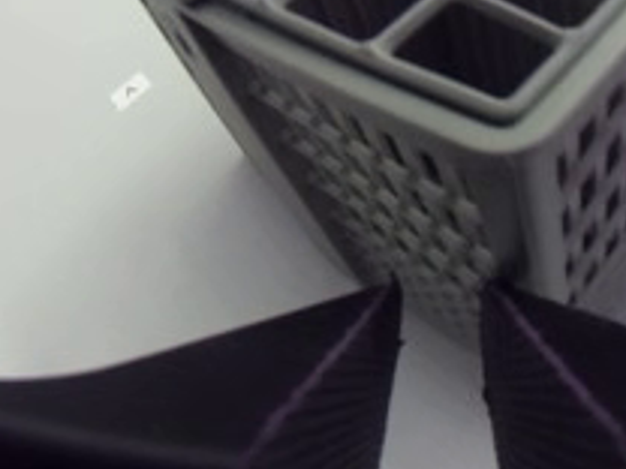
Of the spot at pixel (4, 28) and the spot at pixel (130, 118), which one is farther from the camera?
That's the spot at pixel (4, 28).

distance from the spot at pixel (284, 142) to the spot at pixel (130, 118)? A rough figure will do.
About 0.16 m apart.

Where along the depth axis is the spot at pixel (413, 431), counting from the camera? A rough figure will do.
About 0.18 m from the camera.

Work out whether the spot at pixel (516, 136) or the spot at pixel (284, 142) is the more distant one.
The spot at pixel (284, 142), it's more distant.

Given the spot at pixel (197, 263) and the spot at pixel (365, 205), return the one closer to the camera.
The spot at pixel (365, 205), it seems.

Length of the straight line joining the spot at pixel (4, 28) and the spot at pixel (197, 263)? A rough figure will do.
~0.24 m

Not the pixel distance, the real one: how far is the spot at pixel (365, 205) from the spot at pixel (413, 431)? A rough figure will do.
Close to 0.07 m.

